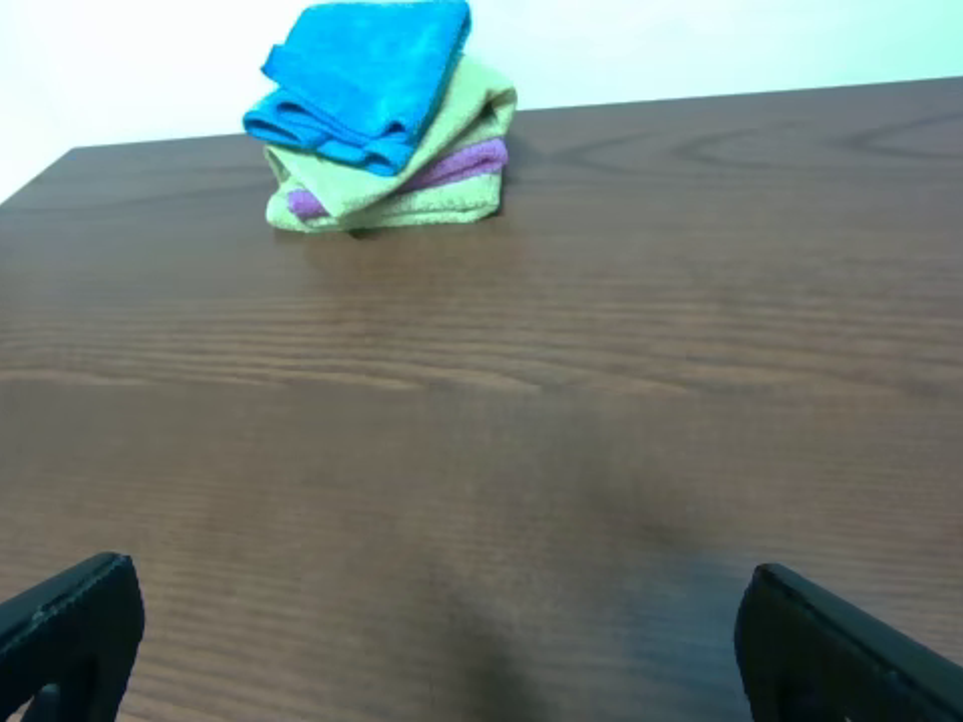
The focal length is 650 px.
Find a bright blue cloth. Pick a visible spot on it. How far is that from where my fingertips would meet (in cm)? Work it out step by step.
Where the fingertips would meet: at (428, 592), depth ≈ 9.5 cm
Bright blue cloth: at (360, 69), depth ≈ 42.9 cm
Forward = object depth - fingertip depth = 42.9 - 9.5 = 33.4 cm
Right of the fingertips ≈ -4.9 cm
Down from the fingertips ≈ -22.7 cm
Straight-line distance = √(forward² + right² + down²) = √(33.4² + (-4.9)² + (-22.7)²) = 40.7 cm
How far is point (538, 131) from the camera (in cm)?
54.2
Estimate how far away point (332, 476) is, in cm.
30.3
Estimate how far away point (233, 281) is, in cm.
44.0
